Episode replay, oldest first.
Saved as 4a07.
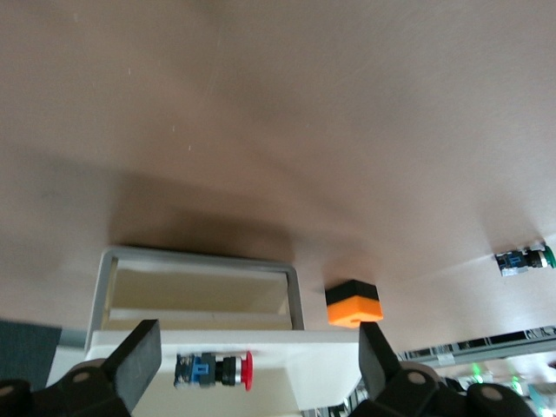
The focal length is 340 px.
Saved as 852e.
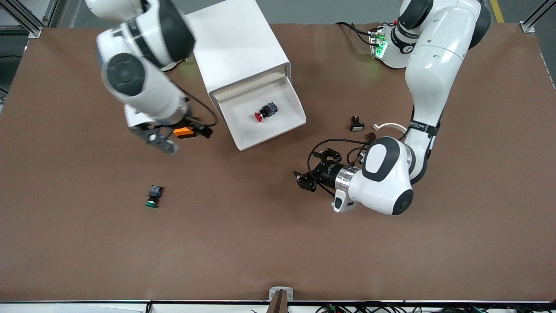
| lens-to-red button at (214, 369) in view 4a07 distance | 14.5 in. |
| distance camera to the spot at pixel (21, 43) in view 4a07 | 8.7 in. |
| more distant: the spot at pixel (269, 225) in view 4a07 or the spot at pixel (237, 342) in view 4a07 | The spot at pixel (269, 225) in view 4a07. |
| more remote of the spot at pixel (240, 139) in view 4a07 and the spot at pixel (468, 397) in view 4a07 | The spot at pixel (240, 139) in view 4a07. |
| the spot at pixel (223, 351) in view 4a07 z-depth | 14.4 in. |
